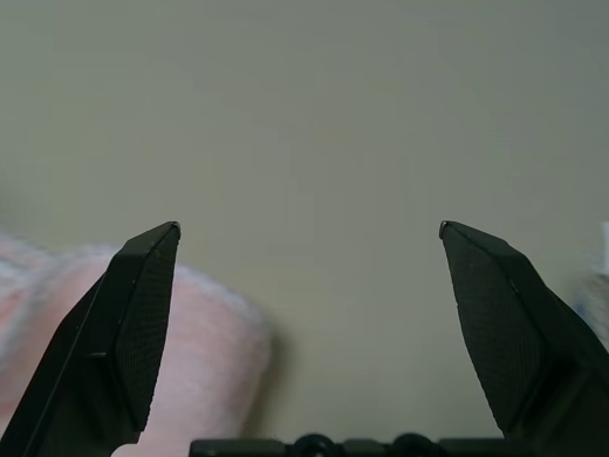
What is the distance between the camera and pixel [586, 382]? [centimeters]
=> I'd say 7.9 centimeters.
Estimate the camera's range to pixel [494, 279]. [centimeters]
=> Roughly 10.2 centimeters from the viewpoint.
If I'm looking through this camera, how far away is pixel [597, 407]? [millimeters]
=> About 76 millimeters from the camera.
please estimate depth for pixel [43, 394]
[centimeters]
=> It's 7.2 centimeters away.
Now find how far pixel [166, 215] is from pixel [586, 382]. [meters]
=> Roughly 0.268 meters.
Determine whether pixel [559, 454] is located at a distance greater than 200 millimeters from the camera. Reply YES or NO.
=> NO
